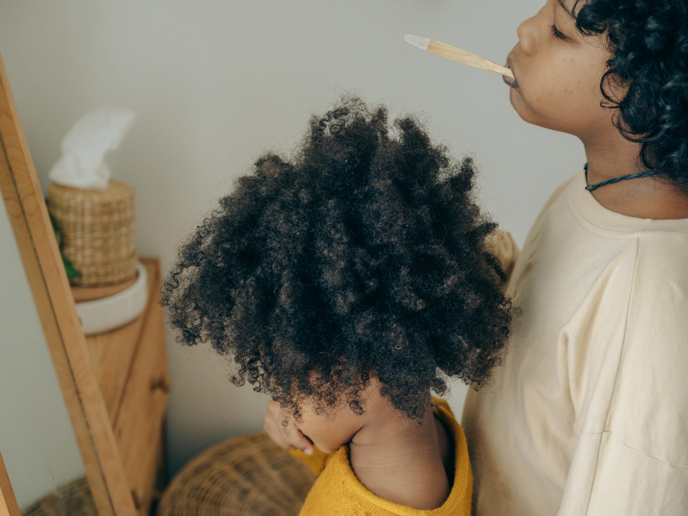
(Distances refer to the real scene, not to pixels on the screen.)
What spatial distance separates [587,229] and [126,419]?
0.91 metres

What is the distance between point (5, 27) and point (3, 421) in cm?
74

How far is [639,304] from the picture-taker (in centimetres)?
52

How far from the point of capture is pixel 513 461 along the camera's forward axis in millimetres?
703

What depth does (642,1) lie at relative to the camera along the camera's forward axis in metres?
0.48

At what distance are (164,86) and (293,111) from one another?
0.86 feet

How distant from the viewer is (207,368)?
133cm

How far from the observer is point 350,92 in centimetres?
106

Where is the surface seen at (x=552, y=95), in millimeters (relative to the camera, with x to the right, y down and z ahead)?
(237, -184, 575)

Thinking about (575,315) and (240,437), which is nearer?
(575,315)

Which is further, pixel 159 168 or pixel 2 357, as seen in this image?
pixel 159 168

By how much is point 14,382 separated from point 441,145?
62 cm

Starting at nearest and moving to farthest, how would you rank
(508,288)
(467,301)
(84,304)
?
(467,301) < (508,288) < (84,304)

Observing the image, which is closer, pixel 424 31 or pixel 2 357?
pixel 2 357

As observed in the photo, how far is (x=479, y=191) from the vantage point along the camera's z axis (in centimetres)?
64

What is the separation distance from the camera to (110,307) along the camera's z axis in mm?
1007

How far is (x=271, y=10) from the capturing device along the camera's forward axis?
99 centimetres

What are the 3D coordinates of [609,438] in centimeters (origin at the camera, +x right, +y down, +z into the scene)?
(28, 19, 53)

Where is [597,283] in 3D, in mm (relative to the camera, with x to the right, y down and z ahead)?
(283, 29, 565)

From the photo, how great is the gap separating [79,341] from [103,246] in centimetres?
24

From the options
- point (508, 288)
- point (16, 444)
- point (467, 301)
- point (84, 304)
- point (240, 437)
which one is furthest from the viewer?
point (240, 437)

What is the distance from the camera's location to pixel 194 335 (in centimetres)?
63

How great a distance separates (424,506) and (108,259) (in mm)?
727
